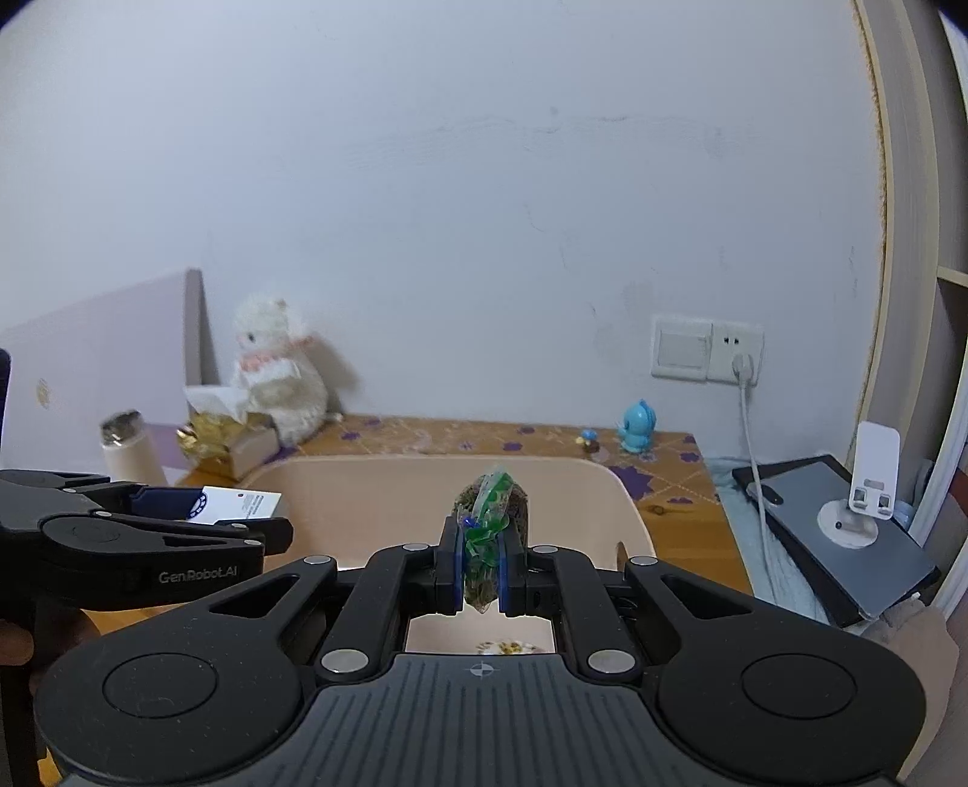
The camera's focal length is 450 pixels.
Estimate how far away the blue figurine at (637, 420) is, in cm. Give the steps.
True size ≈ 7.4 cm
Edges: (631, 453), (642, 400)
Apparent size = √((642 - 631)² + (453 - 400)²) = 54 px
Distance = focal length · true size / apparent size = 450 · 7.4 / 54 = 61.7 cm
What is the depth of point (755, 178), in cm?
47.6
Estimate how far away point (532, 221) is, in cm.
57.2
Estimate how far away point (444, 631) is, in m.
0.34
